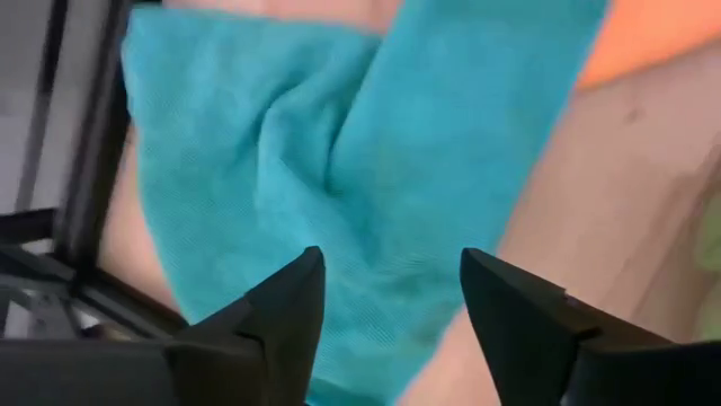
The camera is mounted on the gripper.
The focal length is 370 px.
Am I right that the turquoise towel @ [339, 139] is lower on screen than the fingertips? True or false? False.
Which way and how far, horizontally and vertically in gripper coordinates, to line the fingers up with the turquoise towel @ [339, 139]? Move 22 millimeters to the left and 25 millimeters up.
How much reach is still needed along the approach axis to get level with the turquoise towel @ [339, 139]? 87 millimeters along the approach axis.
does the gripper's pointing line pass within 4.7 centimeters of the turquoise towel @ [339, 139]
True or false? true
